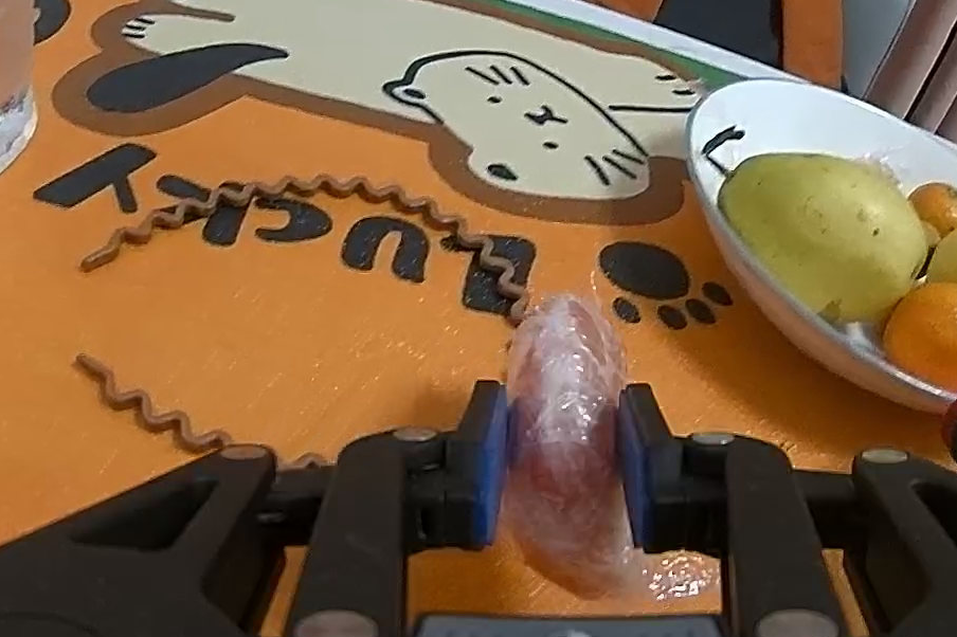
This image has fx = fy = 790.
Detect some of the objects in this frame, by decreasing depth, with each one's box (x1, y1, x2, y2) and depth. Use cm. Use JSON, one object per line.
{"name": "green pear", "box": [718, 153, 927, 325], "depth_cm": 25.8}
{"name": "brown wavy stick", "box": [79, 174, 528, 326], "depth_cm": 24.3}
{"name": "brown wavy stick", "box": [74, 353, 327, 469], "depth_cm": 18.3}

